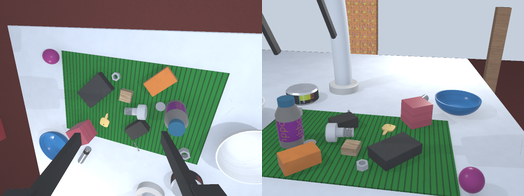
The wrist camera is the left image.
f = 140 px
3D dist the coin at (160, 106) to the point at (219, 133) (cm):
15.4
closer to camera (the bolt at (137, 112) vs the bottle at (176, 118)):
bottle
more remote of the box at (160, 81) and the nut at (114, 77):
nut
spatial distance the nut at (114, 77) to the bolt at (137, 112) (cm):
10.6
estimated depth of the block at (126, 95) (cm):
34.4
